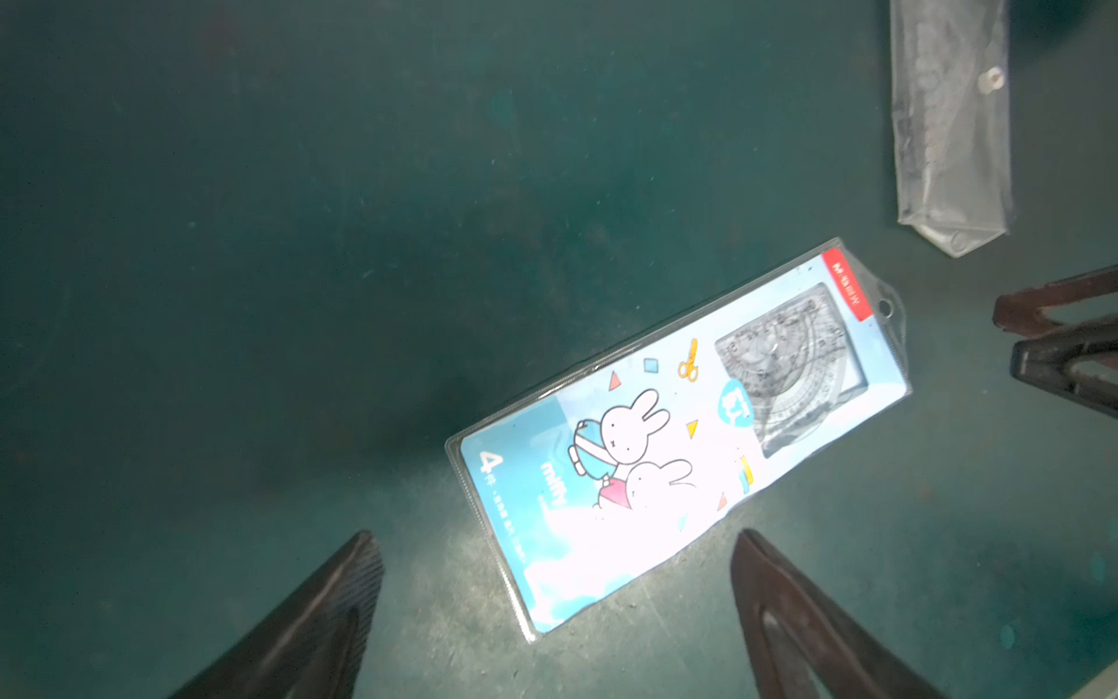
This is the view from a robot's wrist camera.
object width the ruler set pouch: 9 centimetres
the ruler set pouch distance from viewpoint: 17 centimetres
